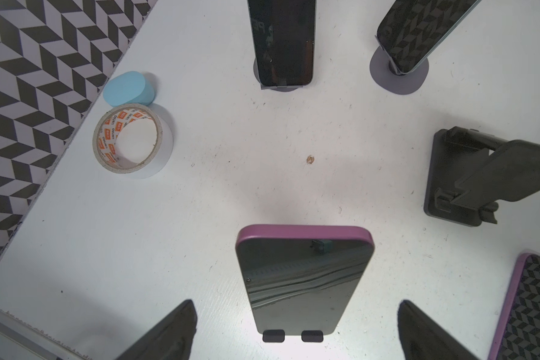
Q1. On a mirror-reversed display of this view, which side of the purple-edged phone at (x=303, y=264) would the purple phone at (x=527, y=338) show up on, right or left?
A1. left

Q2. Knock the purple-edged phone at (x=303, y=264) into the purple phone at (x=527, y=338): which way does the purple phone at (x=527, y=338) go on camera, right or left?
A2. right

